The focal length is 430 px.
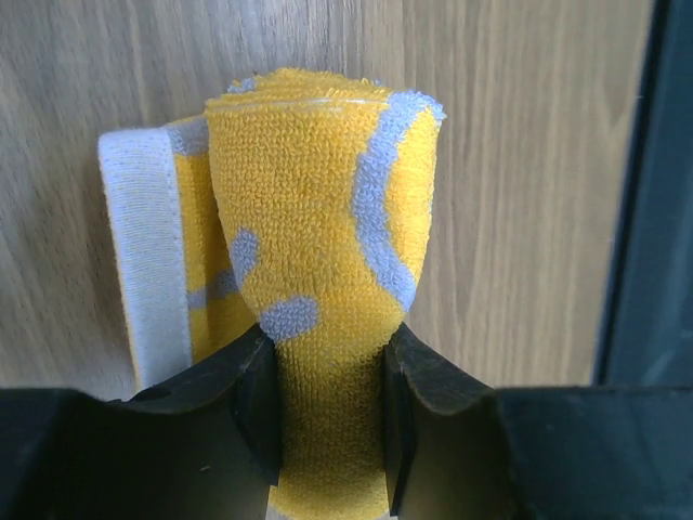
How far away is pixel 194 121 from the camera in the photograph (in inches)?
4.05

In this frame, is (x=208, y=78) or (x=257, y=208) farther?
(x=208, y=78)

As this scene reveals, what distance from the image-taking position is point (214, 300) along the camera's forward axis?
0.113m

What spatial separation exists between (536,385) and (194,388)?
8.48 inches

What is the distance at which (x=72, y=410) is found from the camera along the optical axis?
0.126ft

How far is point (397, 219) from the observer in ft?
0.315

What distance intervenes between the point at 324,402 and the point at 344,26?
11.5cm

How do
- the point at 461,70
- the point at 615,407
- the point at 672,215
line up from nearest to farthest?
the point at 615,407
the point at 461,70
the point at 672,215

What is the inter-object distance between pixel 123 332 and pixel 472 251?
0.139m

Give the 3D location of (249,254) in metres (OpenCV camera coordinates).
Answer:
(-0.023, -0.003, 0.099)

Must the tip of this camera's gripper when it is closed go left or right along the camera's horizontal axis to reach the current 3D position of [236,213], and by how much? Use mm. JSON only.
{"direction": "left", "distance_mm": 20}

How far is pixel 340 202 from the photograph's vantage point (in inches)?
3.63

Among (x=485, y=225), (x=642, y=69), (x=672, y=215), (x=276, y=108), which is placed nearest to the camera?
(x=276, y=108)

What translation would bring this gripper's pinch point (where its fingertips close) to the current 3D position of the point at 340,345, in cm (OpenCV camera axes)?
(0.4, 0.3, -4.8)

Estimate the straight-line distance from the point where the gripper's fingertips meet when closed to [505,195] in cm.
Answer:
9.7

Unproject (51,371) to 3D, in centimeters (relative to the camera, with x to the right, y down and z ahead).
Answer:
(-8.7, 3.0, 12.2)

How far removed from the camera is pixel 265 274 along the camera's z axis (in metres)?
0.099

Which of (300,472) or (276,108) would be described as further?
(300,472)

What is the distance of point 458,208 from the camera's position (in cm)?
17.8

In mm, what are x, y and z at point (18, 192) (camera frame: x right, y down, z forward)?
(-85, -19, 107)

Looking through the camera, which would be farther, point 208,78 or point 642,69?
point 642,69

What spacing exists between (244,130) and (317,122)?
0.054 feet

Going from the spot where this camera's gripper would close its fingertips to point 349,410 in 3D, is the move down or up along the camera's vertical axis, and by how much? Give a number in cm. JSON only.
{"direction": "down", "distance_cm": 2.0}

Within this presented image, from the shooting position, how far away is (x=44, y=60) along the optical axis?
103 millimetres

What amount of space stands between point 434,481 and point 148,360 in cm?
8.1

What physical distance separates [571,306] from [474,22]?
0.156 m

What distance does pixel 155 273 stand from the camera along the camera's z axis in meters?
0.103
